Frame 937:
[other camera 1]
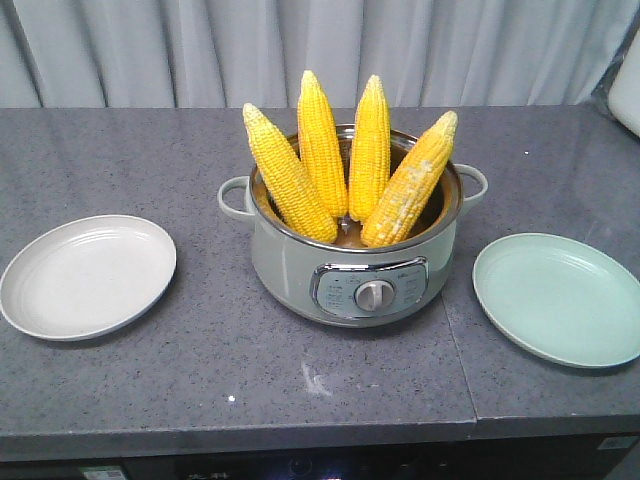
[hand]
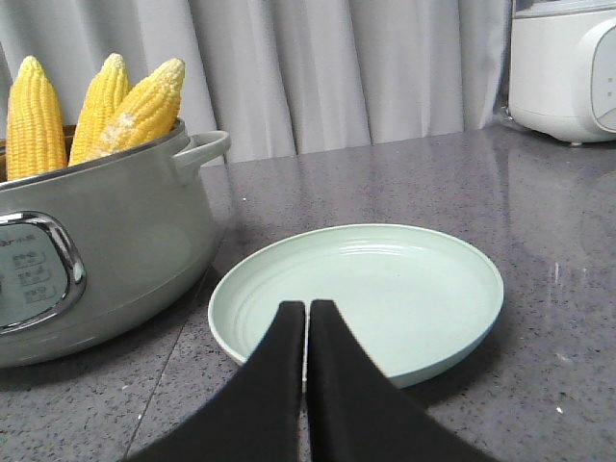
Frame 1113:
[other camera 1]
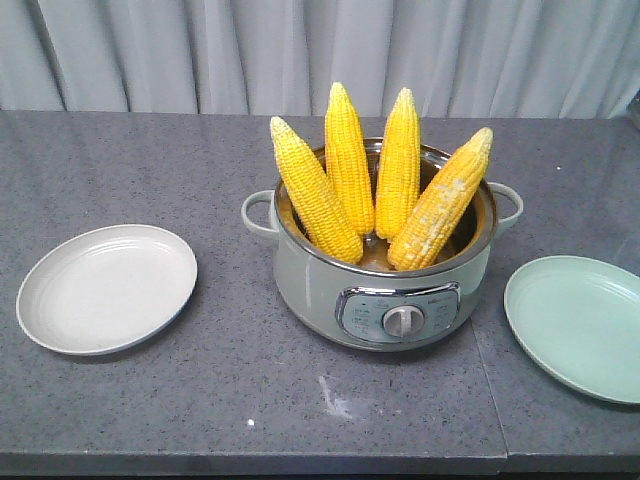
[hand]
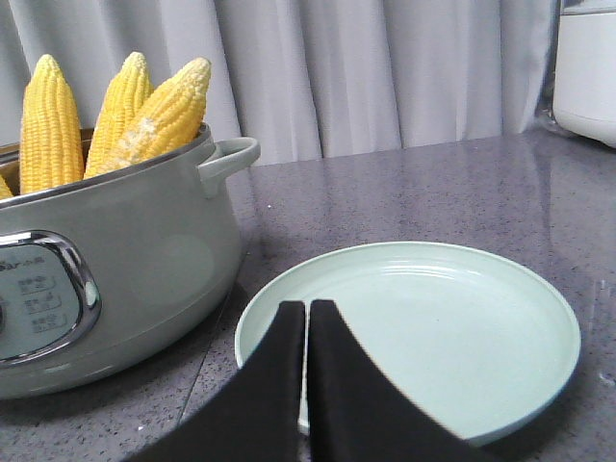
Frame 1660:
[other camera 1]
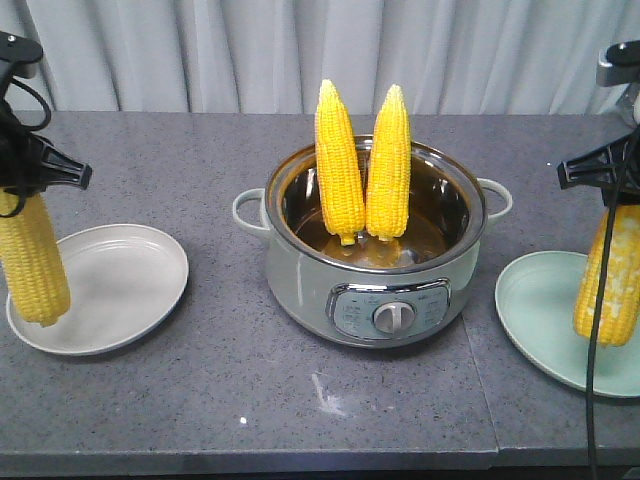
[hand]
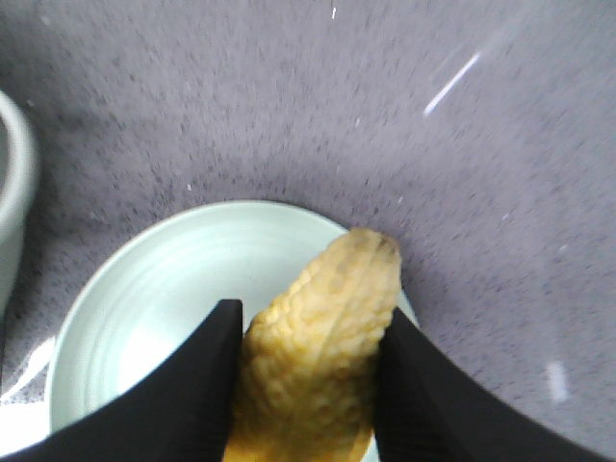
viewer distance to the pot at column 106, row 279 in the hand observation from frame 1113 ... 275mm
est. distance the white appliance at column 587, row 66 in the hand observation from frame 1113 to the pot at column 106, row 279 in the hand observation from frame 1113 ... 594mm
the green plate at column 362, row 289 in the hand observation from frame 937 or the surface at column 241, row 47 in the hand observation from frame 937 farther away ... The surface at column 241, row 47 in the hand observation from frame 937
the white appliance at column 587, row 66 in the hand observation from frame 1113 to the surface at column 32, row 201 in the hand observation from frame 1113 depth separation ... 334mm
